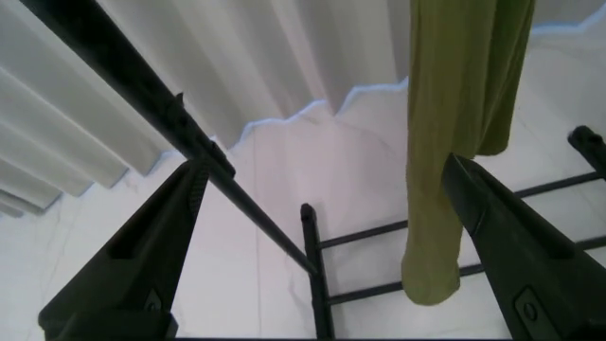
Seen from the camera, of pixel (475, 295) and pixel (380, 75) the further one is pixel (380, 75).
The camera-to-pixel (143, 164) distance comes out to 124.0 centimeters.
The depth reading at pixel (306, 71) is 103.0 centimeters.
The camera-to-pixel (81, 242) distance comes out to 115.5 centimeters.
